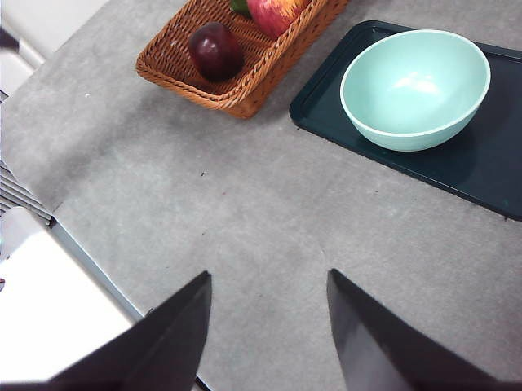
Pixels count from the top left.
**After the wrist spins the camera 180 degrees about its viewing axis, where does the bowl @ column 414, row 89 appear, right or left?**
left

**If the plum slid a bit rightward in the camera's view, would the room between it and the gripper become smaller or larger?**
smaller

